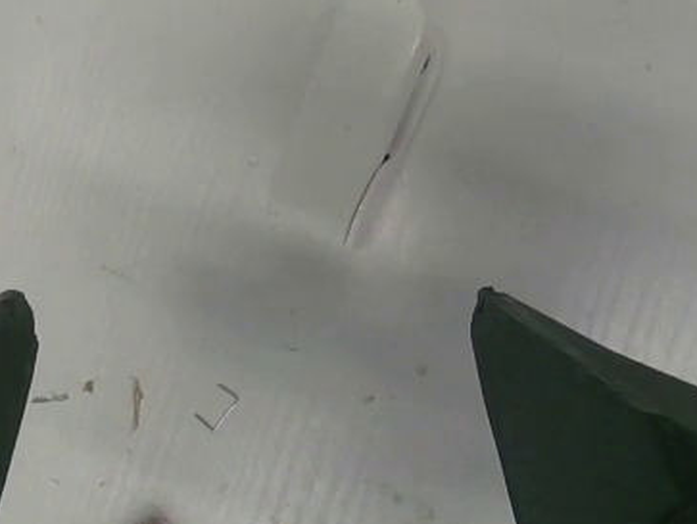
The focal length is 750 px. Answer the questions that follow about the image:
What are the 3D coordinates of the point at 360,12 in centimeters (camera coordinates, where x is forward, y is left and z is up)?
(17.5, -0.3, 5.9)

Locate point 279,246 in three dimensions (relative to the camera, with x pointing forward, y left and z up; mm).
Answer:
(218, 21, 5)

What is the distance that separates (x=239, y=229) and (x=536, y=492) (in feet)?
0.40

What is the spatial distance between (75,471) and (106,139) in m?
0.10

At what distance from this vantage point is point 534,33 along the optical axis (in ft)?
0.68

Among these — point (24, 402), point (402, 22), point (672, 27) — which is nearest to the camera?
point (24, 402)

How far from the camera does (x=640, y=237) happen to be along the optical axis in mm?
205

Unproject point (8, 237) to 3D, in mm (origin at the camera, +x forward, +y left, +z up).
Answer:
(229, 109, 8)

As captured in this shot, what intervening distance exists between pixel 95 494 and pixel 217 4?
0.506 feet

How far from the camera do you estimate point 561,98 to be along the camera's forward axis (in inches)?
8.14

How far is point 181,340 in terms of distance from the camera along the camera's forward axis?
222 mm

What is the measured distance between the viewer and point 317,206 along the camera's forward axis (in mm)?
186

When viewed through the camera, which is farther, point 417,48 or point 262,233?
point 262,233

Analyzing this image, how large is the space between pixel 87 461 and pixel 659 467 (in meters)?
0.18

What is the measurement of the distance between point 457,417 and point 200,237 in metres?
0.09

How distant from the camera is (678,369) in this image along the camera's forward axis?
20.4 centimetres

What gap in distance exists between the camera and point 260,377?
0.22 m

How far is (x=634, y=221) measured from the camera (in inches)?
8.07

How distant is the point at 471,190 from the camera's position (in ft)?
0.69

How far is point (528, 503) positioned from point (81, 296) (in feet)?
0.50

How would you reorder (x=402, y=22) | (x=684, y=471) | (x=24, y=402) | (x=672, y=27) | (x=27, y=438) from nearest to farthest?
1. (x=684, y=471)
2. (x=24, y=402)
3. (x=402, y=22)
4. (x=672, y=27)
5. (x=27, y=438)

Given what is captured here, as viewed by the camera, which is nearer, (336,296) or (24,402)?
(24,402)

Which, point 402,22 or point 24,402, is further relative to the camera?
point 402,22
